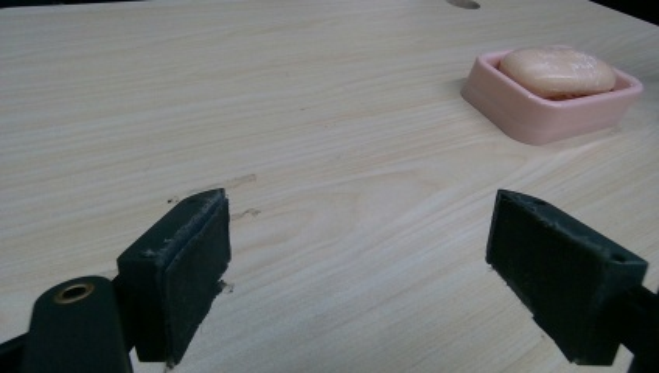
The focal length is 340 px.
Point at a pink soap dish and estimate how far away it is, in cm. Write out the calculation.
Pixel: (538, 120)
Edge pixels: (462, 89), (622, 114)
Apparent span = √((622 - 462)² + (114 - 89)²) = 162 px
Actual span ≈ 12.8 cm
Depth = focal length × actual span / apparent span = 340 × 12.8 / 162 = 26.9 cm
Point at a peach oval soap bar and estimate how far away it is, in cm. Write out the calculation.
Pixel: (557, 72)
Edge pixels: (502, 73), (613, 73)
Apparent span = 613 - 502 = 111 px
Actual span ≈ 8.5 cm
Depth = focal length × actual span / apparent span = 340 × 8.5 / 111 = 26.0 cm
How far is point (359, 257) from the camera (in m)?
0.174
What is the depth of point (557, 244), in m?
0.072
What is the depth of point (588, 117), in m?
0.258
